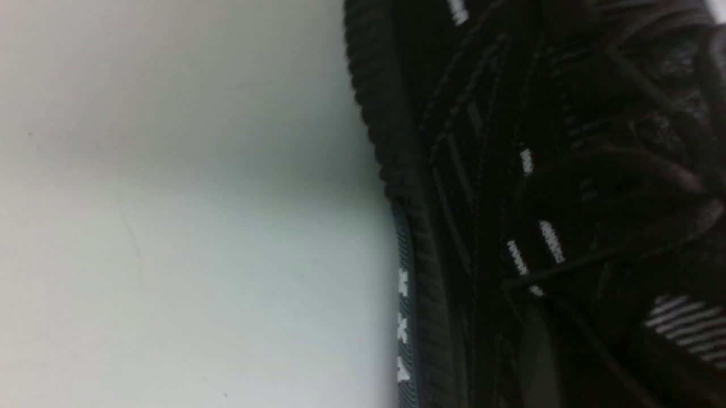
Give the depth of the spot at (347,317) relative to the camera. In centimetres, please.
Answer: approximately 17.7 cm
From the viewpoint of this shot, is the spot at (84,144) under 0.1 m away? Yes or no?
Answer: no
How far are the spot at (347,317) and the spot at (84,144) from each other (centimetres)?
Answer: approximately 9.8 cm
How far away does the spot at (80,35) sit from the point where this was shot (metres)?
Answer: approximately 0.150 m
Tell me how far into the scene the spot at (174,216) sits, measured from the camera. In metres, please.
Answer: approximately 0.158 m
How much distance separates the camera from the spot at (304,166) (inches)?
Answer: approximately 6.8 in
